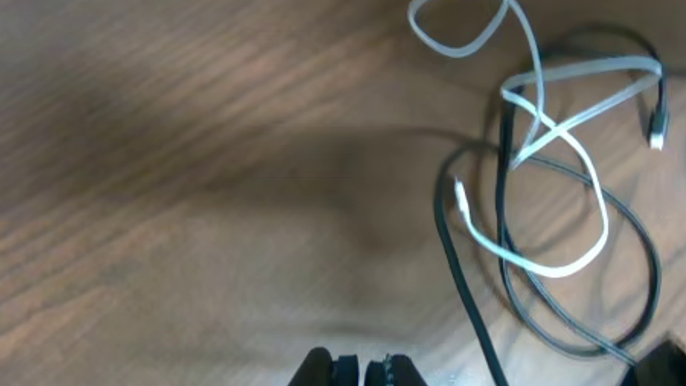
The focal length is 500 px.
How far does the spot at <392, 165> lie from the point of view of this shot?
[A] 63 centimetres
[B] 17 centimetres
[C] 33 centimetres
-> C
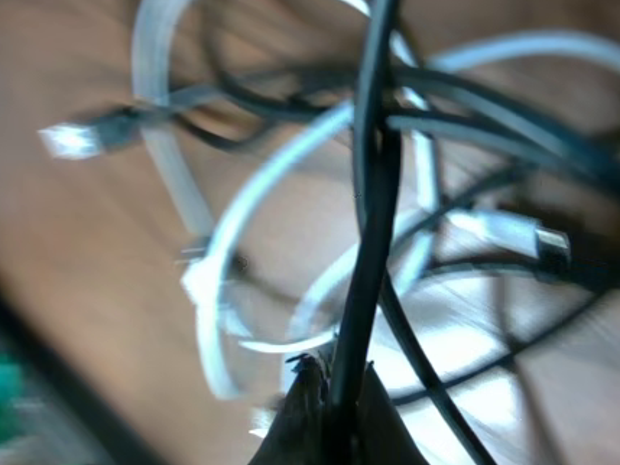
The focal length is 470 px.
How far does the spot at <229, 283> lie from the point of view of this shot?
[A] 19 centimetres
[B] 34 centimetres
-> A
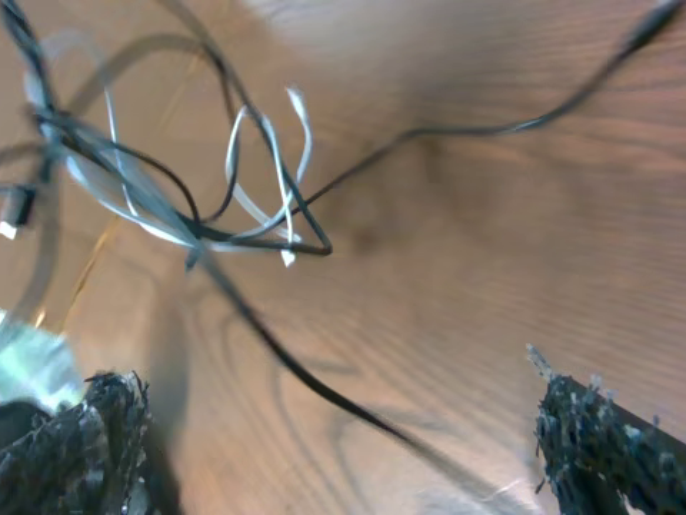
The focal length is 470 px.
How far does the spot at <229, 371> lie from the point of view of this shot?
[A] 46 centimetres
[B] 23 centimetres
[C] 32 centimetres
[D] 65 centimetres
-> A
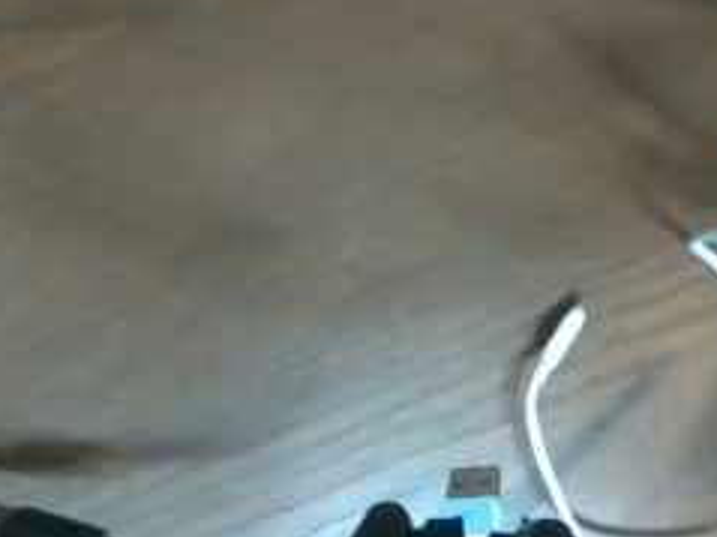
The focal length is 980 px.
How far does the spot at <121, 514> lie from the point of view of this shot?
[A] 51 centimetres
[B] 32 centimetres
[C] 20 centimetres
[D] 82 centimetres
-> B
